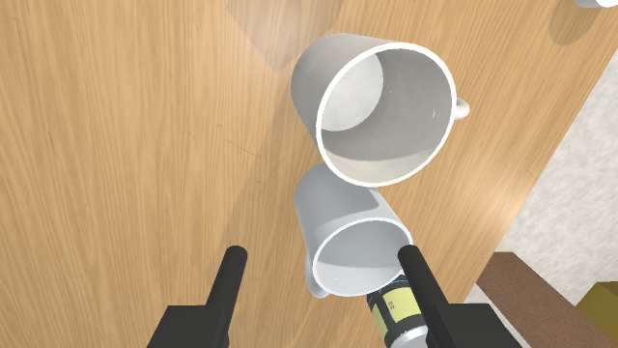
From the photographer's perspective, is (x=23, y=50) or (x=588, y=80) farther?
(x=588, y=80)

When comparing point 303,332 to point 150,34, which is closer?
point 150,34

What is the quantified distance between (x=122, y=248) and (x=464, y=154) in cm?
38.9

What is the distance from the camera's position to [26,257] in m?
0.29

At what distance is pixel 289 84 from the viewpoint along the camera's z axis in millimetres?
255

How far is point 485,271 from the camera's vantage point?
1.54m

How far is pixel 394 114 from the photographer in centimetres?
24.4

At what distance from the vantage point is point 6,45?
205mm

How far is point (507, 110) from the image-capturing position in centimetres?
31.3

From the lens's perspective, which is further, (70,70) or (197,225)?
(197,225)

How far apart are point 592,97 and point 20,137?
73.27 inches

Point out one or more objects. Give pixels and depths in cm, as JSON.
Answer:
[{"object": "can", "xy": [398, 315], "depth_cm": 25.7}, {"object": "mug", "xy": [355, 246], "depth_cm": 30.2}]

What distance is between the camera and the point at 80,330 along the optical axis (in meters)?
0.34

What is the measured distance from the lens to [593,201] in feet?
5.37

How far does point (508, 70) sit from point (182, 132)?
0.32 meters

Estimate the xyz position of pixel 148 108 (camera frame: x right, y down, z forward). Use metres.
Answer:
(-0.135, -0.055, 0.243)

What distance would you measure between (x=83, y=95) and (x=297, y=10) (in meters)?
0.18

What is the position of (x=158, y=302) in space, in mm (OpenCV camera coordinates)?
(-181, 154, 347)
